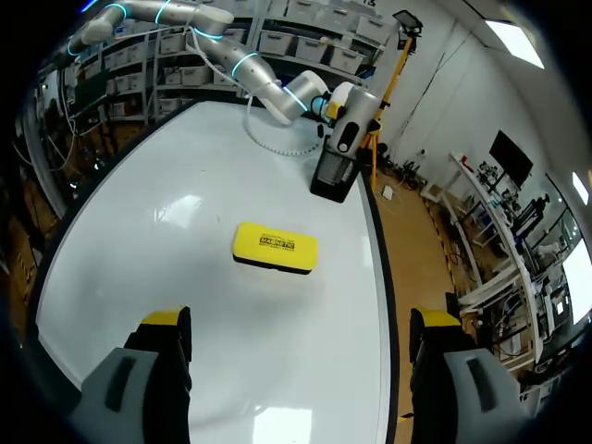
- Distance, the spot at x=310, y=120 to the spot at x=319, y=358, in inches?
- 27.8 in
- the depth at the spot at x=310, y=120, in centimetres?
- 64.3 cm
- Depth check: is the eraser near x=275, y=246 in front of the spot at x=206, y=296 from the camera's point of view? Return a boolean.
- false
